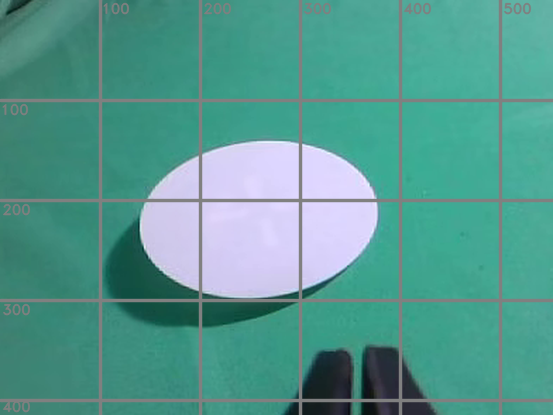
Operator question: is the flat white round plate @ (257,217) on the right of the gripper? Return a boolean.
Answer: False
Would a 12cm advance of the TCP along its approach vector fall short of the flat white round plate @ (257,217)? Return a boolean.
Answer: True
